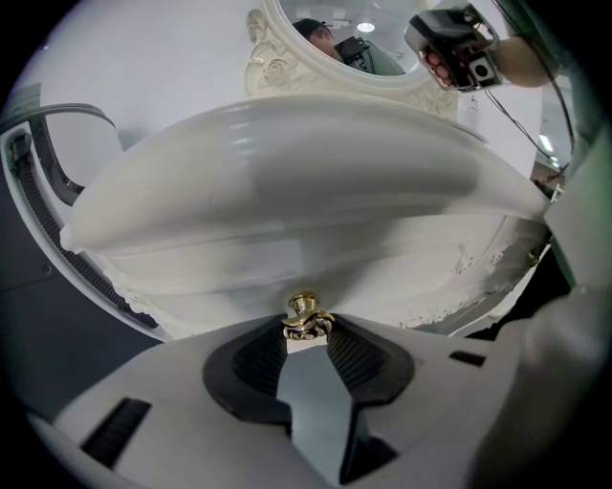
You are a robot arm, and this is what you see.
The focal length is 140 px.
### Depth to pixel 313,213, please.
Its depth is about 7.6 cm.

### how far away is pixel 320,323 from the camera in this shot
Its depth is about 9.7 cm.

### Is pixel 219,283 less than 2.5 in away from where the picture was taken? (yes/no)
no

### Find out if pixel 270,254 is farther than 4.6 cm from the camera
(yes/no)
yes

